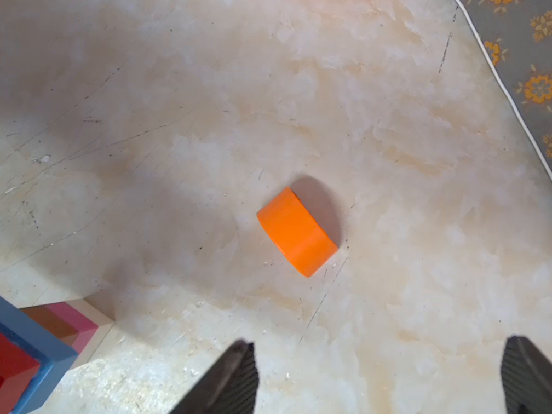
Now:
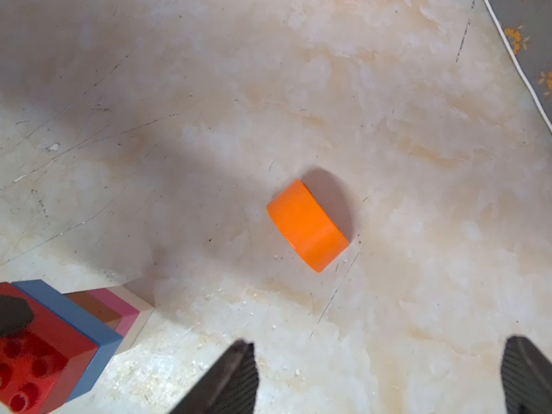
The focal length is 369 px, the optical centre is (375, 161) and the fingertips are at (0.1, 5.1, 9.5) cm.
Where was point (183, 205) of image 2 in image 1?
[174, 214]
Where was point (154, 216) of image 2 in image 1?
[145, 225]
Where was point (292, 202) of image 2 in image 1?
[281, 209]
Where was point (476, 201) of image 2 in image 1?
[459, 206]
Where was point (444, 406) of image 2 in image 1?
[431, 405]
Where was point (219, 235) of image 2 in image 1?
[210, 243]
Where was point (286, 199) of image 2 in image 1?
[275, 206]
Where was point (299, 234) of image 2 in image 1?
[289, 240]
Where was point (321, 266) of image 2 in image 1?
[310, 272]
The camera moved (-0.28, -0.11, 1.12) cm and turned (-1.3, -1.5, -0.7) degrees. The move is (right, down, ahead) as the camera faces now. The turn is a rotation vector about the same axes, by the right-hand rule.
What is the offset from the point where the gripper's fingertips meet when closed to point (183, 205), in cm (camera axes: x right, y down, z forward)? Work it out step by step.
In image 1: (174, 214)
Lens distortion: small
Corrected for the turn = (174, 214) rotated by (1.3, 1.5, 0.7) degrees = (186, 202)
Shift in x = 186 - 183 = 3 px, too small to triangulate
Estimated depth: about 29.4 cm
Right of the camera: about -15.3 cm
Down from the camera: about 3.3 cm
Offset = (right, down, depth) - fingertips = (-15.3, 3.3, 29.4) - (0.1, 5.1, 9.5) = (-15.4, -1.8, 19.9) cm
Between the fingers? no
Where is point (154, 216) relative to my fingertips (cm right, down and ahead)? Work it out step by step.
In image 1: (145, 225)
Lens distortion: small
Corrected for the turn = (145, 225) rotated by (1.3, 1.5, 0.7) degrees = (158, 213)
Shift in x = 158 - 154 = 4 px, too small to triangulate
Estimated depth: about 29.1 cm
Right of the camera: about -17.5 cm
Down from the camera: about 4.1 cm
Offset = (right, down, depth) - fingertips = (-17.5, 4.1, 29.1) - (0.1, 5.1, 9.5) = (-17.6, -1.0, 19.6) cm
Between the fingers? no
